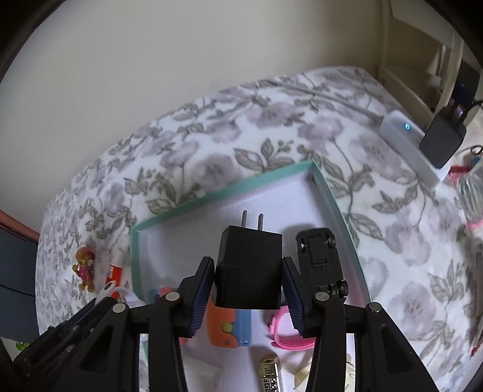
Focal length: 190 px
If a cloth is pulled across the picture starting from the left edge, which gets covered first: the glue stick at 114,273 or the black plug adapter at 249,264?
the glue stick
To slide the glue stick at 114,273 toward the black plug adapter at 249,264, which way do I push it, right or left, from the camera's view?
right
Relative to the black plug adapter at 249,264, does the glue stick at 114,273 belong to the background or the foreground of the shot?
the background
